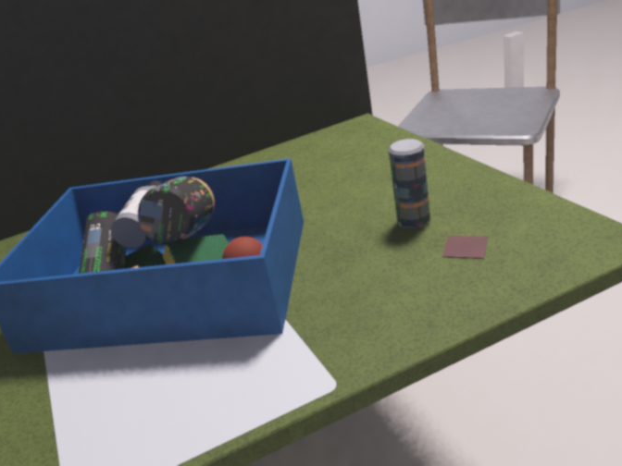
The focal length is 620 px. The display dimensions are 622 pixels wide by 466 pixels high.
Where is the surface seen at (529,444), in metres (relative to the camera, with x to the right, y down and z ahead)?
(0.494, 0.478, 1.425)

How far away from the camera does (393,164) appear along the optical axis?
93.6 centimetres

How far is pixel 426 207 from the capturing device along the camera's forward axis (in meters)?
0.97

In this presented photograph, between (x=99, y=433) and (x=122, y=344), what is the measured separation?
15.9 centimetres

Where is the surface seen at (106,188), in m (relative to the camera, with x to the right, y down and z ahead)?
(-0.355, -0.078, 1.058)

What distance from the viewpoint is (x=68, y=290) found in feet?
2.64

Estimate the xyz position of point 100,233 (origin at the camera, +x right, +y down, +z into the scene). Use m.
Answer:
(-0.319, 0.001, 0.921)

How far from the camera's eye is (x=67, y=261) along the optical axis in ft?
3.37

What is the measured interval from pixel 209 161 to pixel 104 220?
451 mm

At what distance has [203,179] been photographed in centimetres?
103.5

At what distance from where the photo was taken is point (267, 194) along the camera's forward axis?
3.409 feet

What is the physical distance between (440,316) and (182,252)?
0.38 meters

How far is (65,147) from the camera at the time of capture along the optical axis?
1.21 metres

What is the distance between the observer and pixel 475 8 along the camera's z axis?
6.628 feet

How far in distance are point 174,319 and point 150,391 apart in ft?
0.33

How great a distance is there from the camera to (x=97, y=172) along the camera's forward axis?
125.2 centimetres

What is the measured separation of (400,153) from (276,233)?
230mm

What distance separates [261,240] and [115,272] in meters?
0.30
